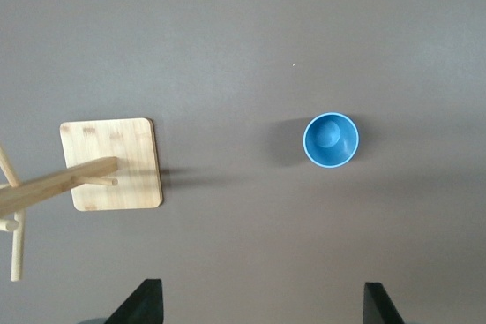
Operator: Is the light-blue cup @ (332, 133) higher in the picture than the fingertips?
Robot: Yes.
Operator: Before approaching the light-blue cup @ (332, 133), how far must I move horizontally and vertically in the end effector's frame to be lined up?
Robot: Go 3.5 inches right and 3.6 inches up.
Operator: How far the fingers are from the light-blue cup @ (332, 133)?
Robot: It measures 17.6 inches.
